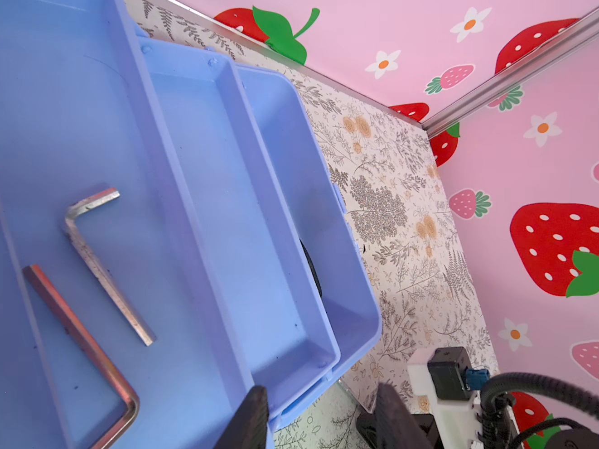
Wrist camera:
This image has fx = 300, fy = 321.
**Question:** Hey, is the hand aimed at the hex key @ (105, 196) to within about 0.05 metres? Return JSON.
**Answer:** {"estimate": false}

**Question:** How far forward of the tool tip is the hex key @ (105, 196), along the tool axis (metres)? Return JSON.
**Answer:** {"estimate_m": 0.076}

